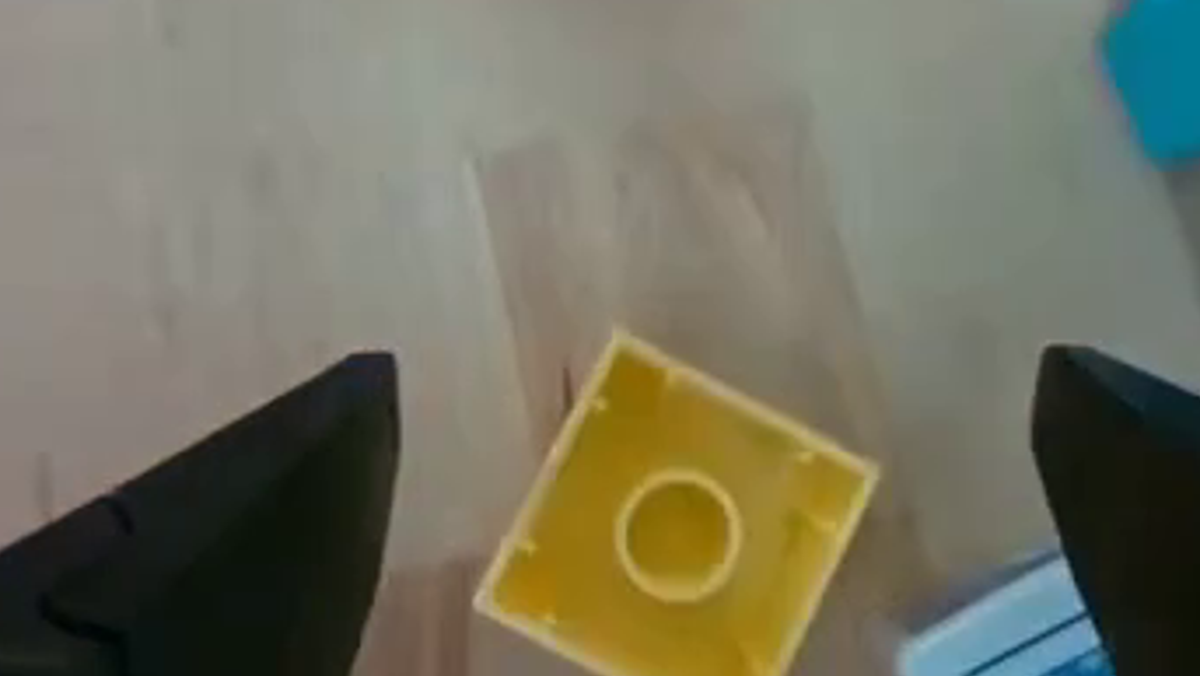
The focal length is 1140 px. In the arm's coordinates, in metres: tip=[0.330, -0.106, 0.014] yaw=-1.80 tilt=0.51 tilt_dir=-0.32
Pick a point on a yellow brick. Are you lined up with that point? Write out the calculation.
Yellow brick: at (694, 506)
Spot straight below the gripper: (708, 392)
Error right in the picture ~ -0.001 m
Error up in the picture ~ -0.012 m
Picture right, in the arm's axes = (cos(yaw), sin(yaw)) = (cos(-1.80), sin(-1.80)) = (-0.227, -0.974)
Picture up, in the arm's axes = (-sin(yaw), cos(yaw)) = (0.974, -0.227)
Move = error right * picture right + error up * picture up = -0.001 * (-0.227, -0.974) + (-0.012) * (0.974, -0.227) = (-0.011, 0.004) m
Target = tip + move = (0.330, -0.106) + (-0.011, 0.004) = (0.319, -0.102) m
Distance to move = sqrt((-0.011)**2 + 0.004**2) = 0.012 m
Lined up (within 0.02 m)? 0.012 < 0.02, so yes
